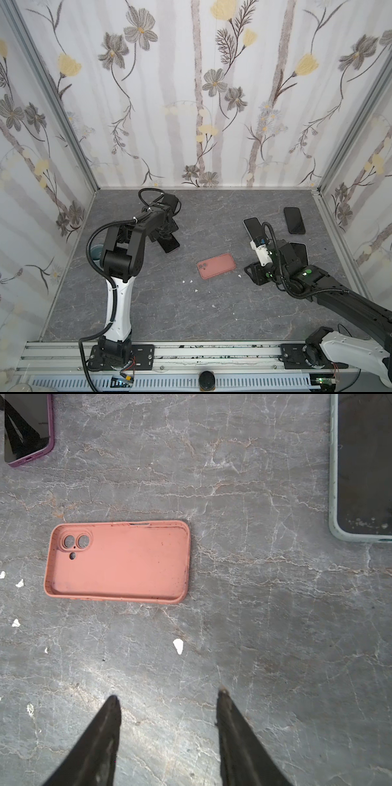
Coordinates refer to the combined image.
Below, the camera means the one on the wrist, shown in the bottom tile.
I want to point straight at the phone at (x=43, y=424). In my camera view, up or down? Up
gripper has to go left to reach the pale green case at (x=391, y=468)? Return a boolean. False
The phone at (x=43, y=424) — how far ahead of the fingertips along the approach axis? 11.1 inches
